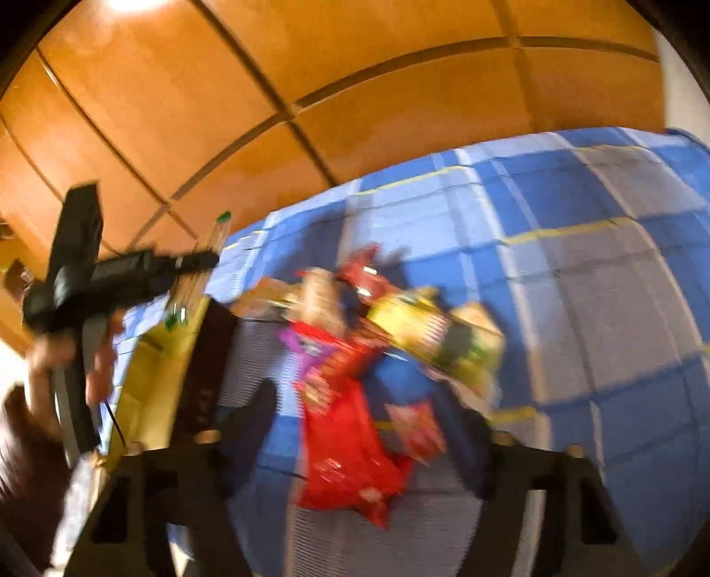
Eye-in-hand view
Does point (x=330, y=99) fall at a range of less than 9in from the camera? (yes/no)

no

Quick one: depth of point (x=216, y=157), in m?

0.41m

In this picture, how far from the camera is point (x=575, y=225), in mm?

190mm

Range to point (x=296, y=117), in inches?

14in

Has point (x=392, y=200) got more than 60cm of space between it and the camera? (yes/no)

no

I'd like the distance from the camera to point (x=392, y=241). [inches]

11in

